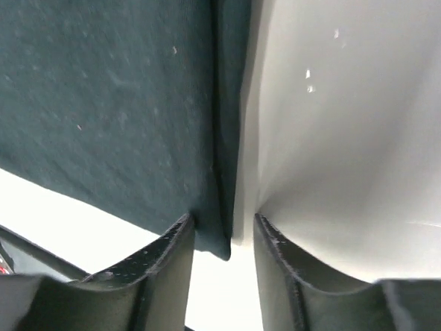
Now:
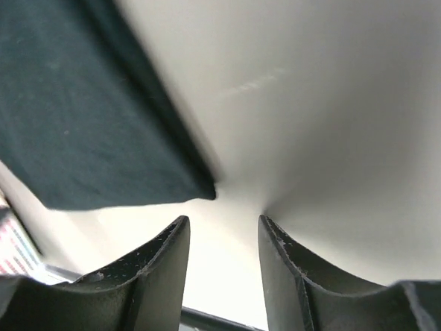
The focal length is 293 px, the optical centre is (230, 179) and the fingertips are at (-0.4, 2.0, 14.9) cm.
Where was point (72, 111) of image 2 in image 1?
[108, 123]
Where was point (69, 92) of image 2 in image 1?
[120, 110]
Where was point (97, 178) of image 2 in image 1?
[98, 184]
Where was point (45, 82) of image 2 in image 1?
[89, 81]
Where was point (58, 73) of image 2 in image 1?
[119, 89]
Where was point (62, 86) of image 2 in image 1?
[112, 98]
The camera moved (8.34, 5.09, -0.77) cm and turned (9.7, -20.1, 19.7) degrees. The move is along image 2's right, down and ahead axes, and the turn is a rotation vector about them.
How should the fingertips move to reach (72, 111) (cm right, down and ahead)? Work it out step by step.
Match in image 1: (108, 123)
Lens distortion: small
Corrected for the turn = (108, 123) rotated by (-9.7, 20.1, -19.7) degrees = (214, 199)
Shift in x = 214 − 72 = 142 px
Pixels from centre = 214 − 230 = -16 px
Depth = (focal length × move right − pixels from centre × move ahead) ÷ shift = (293 × 8.34 − (-16) × (-0.77)) ÷ 142 = (2443.62 − 12.32) ÷ 142 = 2431.3 ÷ 142 = 17.1 cm
Right of the camera = (x − centre x) × depth ÷ focal length = (72 − 230) × 17.1 ÷ 293 = -9.2 cm
Down from the camera = (y − centre y) × depth ÷ focal length = (111 − 179) × 17.1 ÷ 293 = -4.0 cm
Offset = (right, down, depth) − fingertips = (-9.2, -4.0, 17.1) − (-0.4, 2.0, 14.9) = (-8.8, -6.0, 2.2) cm
Between the fingers? no
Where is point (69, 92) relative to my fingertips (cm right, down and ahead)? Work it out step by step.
Match in image 1: (120, 110)
Lens distortion: small
Corrected for the turn = (120, 110) rotated by (-9.7, 20.1, -19.7) degrees = (220, 184)
Shift in x = 220 − 69 = 151 px
Pixels from centre = 220 − 230 = -10 px
Depth = (focal length × move right − pixels from centre × move ahead) ÷ shift = (293 × 8.34 − (-10) × (-0.77)) ÷ 151 = (2443.62 − 7.7) ÷ 151 = 2435.92 ÷ 151 = 16.1 cm
Right of the camera ≈ -9.0 cm
Down from the camera ≈ -4.8 cm
Offset = (right, down, depth) − fingertips = (-9.0, -4.8, 16.1) − (-0.4, 2.0, 14.9) = (-8.6, -6.8, 1.2) cm
Between the fingers? no
